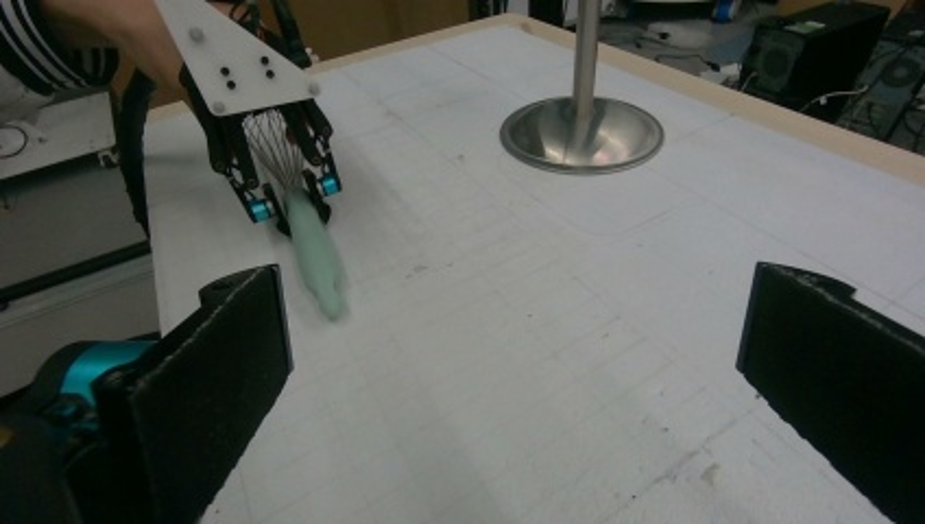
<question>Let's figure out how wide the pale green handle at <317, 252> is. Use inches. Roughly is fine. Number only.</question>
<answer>1</answer>
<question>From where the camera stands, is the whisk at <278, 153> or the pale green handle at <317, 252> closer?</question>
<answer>pale green handle</answer>
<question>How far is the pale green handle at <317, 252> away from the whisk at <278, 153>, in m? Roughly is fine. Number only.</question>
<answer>0.17</answer>
